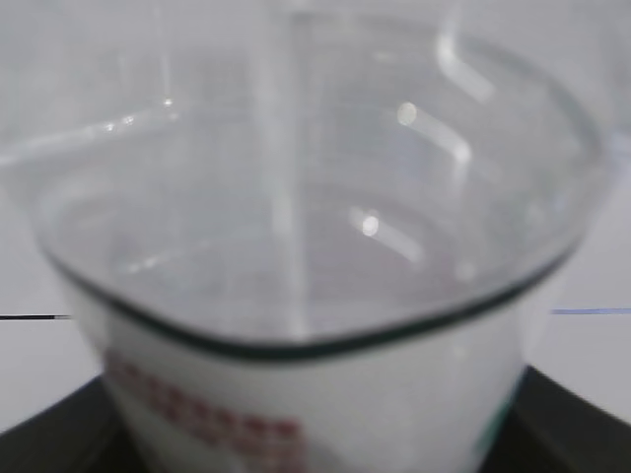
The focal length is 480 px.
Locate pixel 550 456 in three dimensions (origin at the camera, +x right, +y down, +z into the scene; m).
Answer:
(0.029, 0.030, 0.061)

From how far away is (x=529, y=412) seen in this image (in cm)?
7.2

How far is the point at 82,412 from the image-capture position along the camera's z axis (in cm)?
7.2

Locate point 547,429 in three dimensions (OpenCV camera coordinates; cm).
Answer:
(3.2, 2.9, 6.8)

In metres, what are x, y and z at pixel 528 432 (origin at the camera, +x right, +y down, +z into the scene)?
(0.029, 0.029, 0.067)

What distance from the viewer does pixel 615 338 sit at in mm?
221

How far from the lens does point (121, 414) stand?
0.235ft

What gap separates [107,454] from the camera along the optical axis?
0.062m

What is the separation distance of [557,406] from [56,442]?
7.2 centimetres

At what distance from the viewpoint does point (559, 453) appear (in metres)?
0.061

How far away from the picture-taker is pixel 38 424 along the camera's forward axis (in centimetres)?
6.9

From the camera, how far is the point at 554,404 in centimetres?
7.5

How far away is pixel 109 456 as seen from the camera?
6.2 cm
